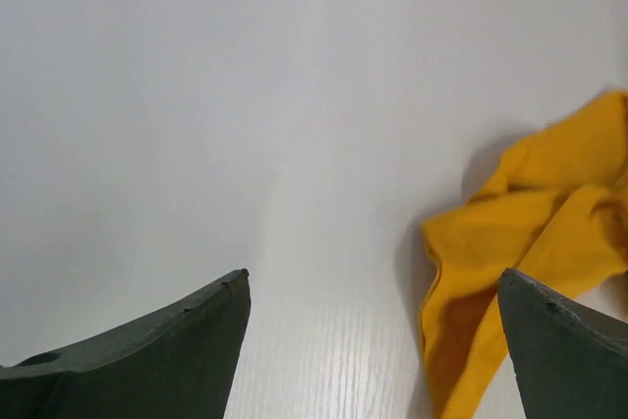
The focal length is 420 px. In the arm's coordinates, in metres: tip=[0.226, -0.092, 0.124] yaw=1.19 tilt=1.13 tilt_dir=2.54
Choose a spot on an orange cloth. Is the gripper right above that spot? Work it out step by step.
Orange cloth: at (607, 200)
Spot straight below the gripper: (291, 297)
Error right in the picture ≈ 0.260 m
Error up in the picture ≈ 0.086 m
Picture right, in the arm's axes = (cos(yaw), sin(yaw)) = (cos(1.19), sin(1.19)) = (0.372, 0.928)
Picture up, in the arm's axes = (-sin(yaw), cos(yaw)) = (-0.928, 0.372)
Move = error right × picture right + error up × picture up = 0.260 × (0.372, 0.928) + 0.086 × (-0.928, 0.372) = (0.017, 0.273) m
Goal = tip + move = (0.226, -0.092) + (0.017, 0.273) = (0.243, 0.181) m
Distance to move = √(0.017² + 0.273²) = 0.274 m
Lined up (within 0.02 m)? 0.274 ≥ 0.02, so no
